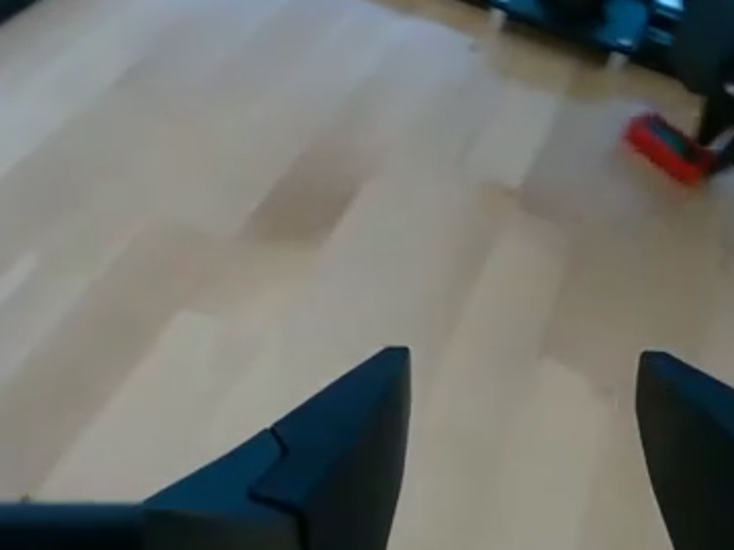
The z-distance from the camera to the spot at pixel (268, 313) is 0.37 m.
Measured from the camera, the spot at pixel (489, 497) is 0.32 m away.
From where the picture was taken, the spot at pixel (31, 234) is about 0.40 m away.
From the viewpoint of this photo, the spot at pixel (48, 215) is 0.40 m away.
